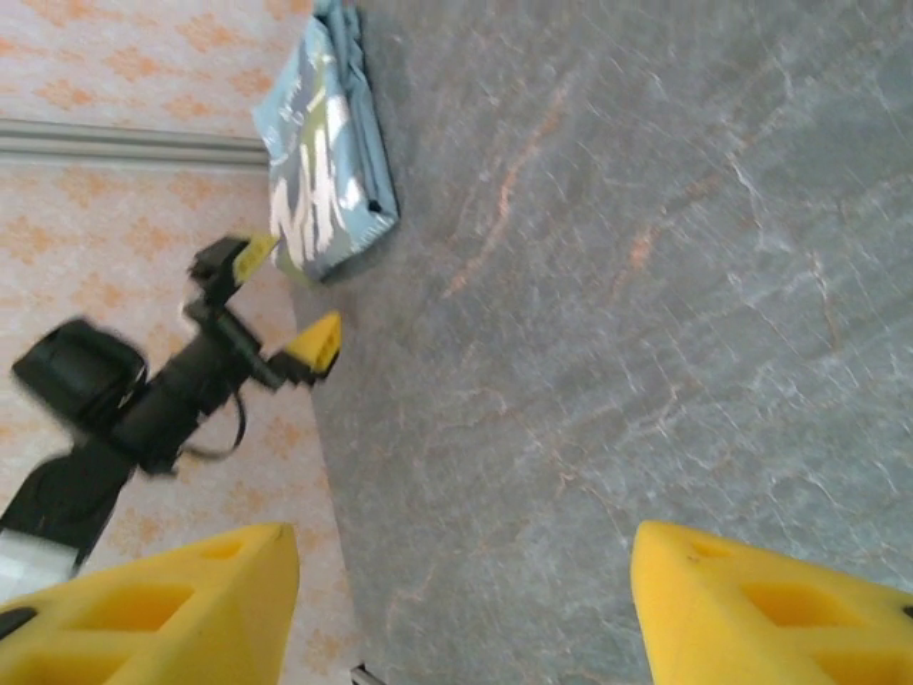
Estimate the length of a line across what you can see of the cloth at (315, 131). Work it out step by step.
Physical size ≈ 20.9 cm
Edges: (298, 45), (342, 260)
Size in pixels = sqrt((342 - 298)^2 + (260 - 45)^2) = 219 px
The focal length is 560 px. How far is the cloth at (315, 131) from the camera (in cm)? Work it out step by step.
Distance from the camera = focal length * physical size / size in pixels = 560 * 20.9 / 219 = 53.4 cm
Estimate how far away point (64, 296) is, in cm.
65.1
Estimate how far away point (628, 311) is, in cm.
29.7
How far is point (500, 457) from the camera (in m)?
0.406
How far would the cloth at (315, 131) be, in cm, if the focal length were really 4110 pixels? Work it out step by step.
Distance from the camera = focal length * physical size / size in pixels = 4110 * 20.9 / 219 = 392.2 cm
